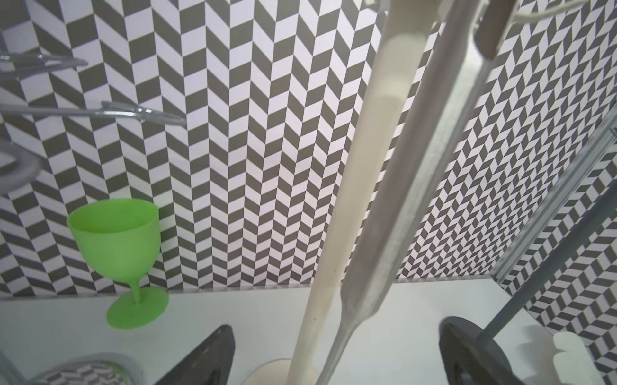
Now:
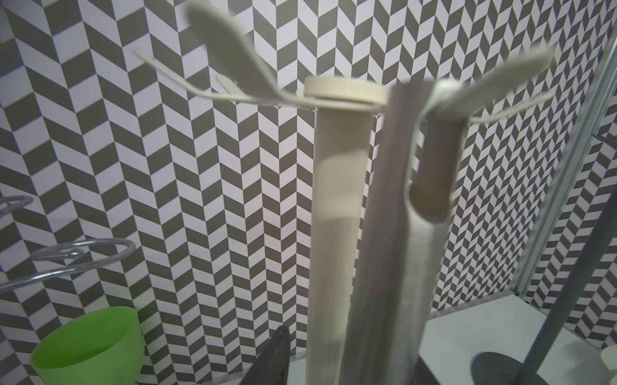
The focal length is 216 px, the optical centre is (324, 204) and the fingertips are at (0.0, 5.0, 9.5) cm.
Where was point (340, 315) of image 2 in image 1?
[365, 200]
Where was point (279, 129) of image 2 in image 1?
[312, 59]
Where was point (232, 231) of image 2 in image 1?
[251, 154]
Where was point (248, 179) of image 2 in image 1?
[275, 105]
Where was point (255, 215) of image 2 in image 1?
[275, 143]
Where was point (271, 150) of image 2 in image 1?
[301, 80]
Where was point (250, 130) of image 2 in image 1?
[285, 53]
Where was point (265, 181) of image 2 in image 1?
[290, 111]
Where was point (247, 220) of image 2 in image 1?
[267, 147]
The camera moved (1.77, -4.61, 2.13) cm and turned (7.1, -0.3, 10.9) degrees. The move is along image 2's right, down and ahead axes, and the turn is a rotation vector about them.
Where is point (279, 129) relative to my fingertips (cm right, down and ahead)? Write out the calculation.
Match in image 1: (312, 59)
Lens distortion: small, but non-square pixels can throw off triangulation
Estimated depth ≈ 29.8 cm
Right of the camera ≈ -6.2 cm
Down from the camera ≈ -9.7 cm
From the fingertips = (right, down, depth) - fingertips = (-6.2, -9.7, 29.8) - (0.0, 5.0, 9.5) = (-6.2, -14.7, 20.3) cm
Between the fingers? no
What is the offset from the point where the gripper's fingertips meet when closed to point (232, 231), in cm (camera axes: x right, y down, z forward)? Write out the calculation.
Match in image 1: (251, 154)
Lens distortion: small, but non-square pixels can throw off triangulation
Estimated depth ≈ 31.9 cm
Right of the camera = (x - centre x) × depth / focal length = (232 - 324) × 31.9 / 216 = -13.6 cm
Down from the camera = (y - centre y) × depth / focal length = (231 - 204) × 31.9 / 216 = 4.0 cm
From the fingertips = (right, down, depth) - fingertips = (-13.6, 4.0, 31.9) - (0.0, 5.0, 9.5) = (-13.6, -1.0, 22.4) cm
Between the fingers? no
